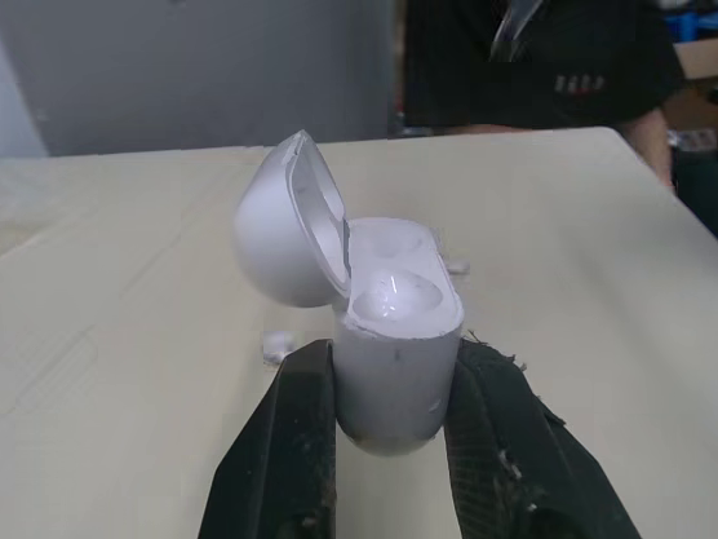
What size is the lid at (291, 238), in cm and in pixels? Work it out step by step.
True span ≈ 2.8 cm
Endpoints: (277, 147), (303, 306)
Span in pixels = √((303 - 277)² + (306 - 147)²) = 161 px
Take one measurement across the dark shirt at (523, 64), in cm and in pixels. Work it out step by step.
True span ≈ 47.2 cm
Endpoints: (406, 64), (679, 64)
Span in pixels = 679 - 406 = 273 px
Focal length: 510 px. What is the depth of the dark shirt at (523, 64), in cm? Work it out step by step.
Distance = focal length × true span / span in pixels = 510 × 47.2 / 273 = 88.2 cm
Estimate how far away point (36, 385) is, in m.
0.274
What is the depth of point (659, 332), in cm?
26.4
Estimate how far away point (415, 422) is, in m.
0.081
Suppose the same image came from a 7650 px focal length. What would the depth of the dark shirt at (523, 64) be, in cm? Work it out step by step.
Distance = focal length × true span / span in pixels = 7650 × 47.2 / 273 = 1322.6 cm
